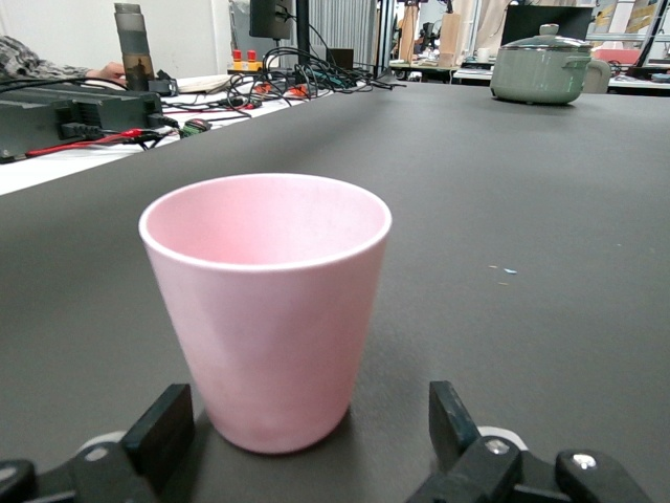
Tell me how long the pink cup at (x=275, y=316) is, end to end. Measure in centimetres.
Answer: 9.8cm
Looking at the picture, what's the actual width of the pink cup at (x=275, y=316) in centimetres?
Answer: 6.4cm
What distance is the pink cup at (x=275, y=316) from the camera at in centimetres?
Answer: 10.4cm
